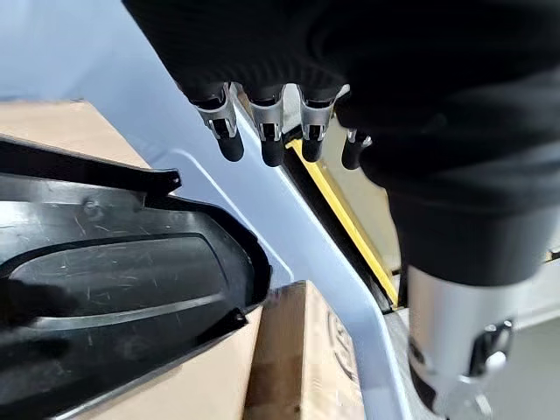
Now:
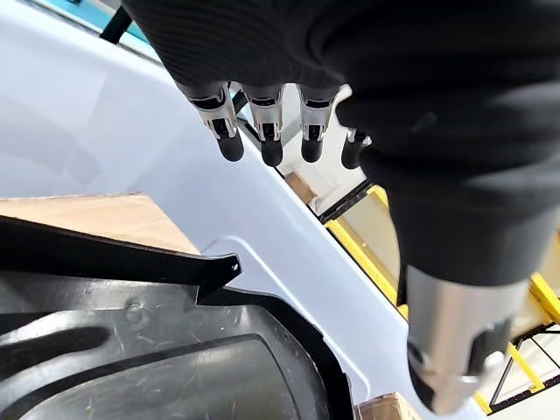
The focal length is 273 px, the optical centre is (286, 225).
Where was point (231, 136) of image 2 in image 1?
on the gripper
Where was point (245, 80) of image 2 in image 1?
on the gripper
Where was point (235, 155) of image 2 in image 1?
on the gripper
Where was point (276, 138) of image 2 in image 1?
on the gripper
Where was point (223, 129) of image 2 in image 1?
on the gripper
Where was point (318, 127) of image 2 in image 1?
on the gripper
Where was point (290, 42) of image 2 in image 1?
on the gripper
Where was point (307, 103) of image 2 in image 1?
on the gripper
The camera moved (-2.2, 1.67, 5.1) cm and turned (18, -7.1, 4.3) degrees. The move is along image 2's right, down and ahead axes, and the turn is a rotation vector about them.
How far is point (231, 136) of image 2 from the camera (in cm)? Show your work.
Match in image 1: it moves with the camera, so can't triangulate
Depth by eye ≈ 16.3 cm
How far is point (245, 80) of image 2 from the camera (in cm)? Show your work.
Match in image 1: it moves with the camera, so can't triangulate
Depth by eye ≈ 8.7 cm
